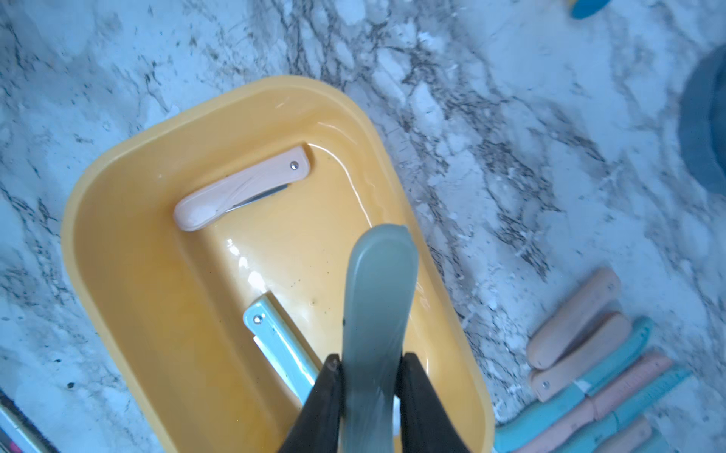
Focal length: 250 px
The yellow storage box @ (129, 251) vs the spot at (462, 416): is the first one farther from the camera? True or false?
false
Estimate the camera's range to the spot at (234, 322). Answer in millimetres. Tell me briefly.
Roughly 188 mm.
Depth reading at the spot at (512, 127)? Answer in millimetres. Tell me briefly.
Estimated at 206 mm.
